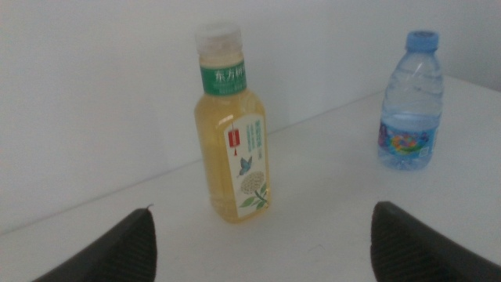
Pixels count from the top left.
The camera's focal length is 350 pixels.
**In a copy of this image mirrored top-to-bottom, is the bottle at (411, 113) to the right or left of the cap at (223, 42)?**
Right.

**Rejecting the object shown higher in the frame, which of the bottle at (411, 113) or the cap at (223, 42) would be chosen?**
The bottle.

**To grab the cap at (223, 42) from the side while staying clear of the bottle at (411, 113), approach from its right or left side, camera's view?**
Left.

